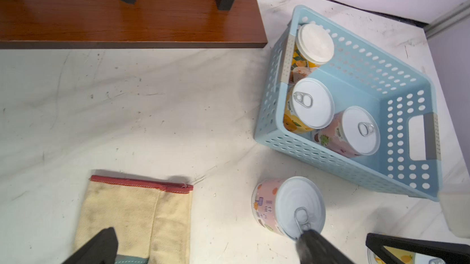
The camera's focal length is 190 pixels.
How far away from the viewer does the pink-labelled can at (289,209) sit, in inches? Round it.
9 inches
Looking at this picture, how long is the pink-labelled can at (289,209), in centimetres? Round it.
9 centimetres
